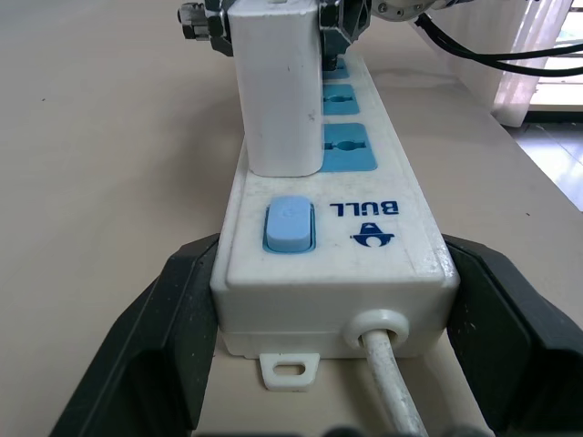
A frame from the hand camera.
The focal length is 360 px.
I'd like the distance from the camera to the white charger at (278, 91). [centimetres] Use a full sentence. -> Relative to the camera, the white charger at (278, 91) sits at a depth of 9.4 centimetres.
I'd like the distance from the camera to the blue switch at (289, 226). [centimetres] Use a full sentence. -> Relative to the camera, the blue switch at (289, 226) sits at a depth of 8.8 centimetres.
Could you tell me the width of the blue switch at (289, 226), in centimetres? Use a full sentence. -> The estimated width of the blue switch at (289, 226) is 1.2 centimetres.
